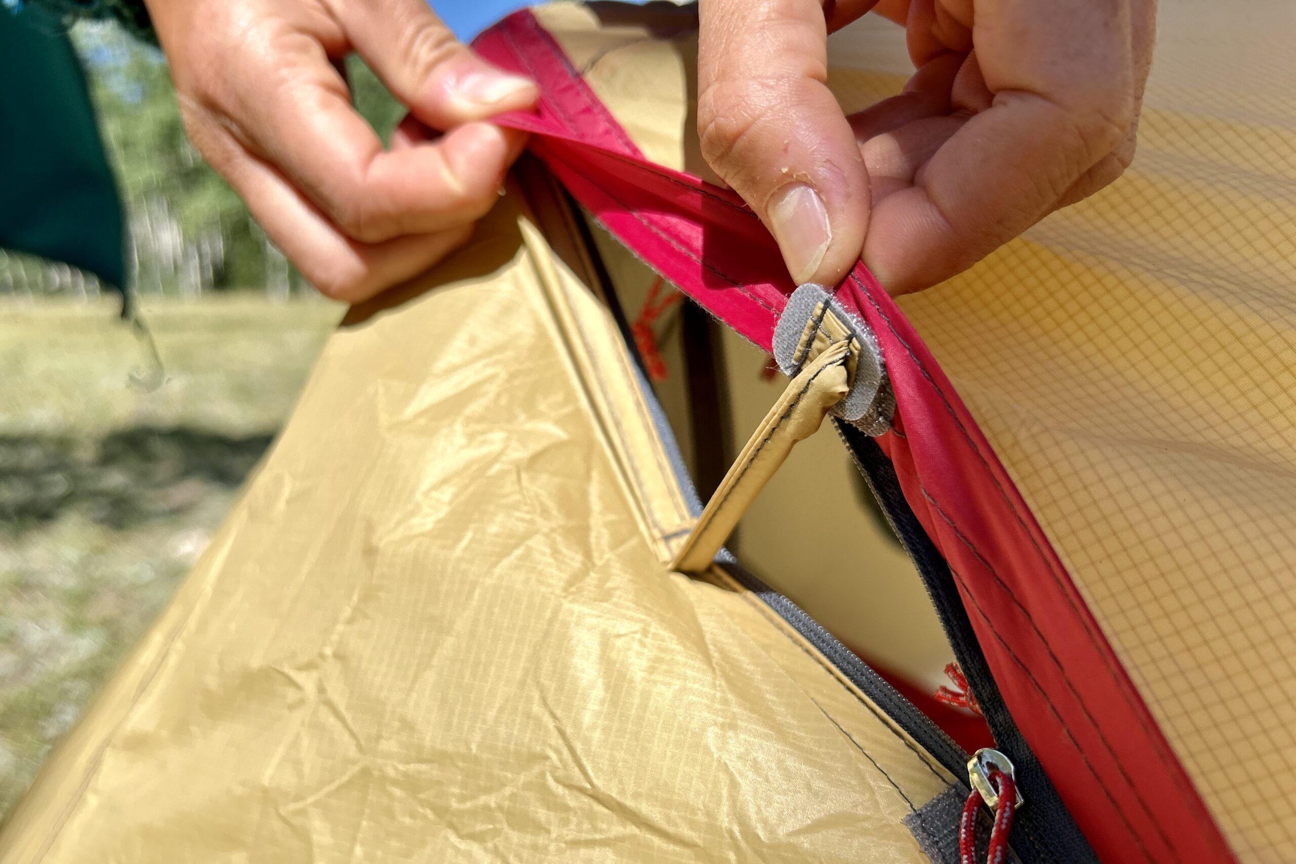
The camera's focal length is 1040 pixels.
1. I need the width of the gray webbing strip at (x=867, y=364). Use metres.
0.015 metres
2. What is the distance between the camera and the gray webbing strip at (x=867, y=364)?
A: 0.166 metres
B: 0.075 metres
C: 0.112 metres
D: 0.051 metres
A: 0.166 metres
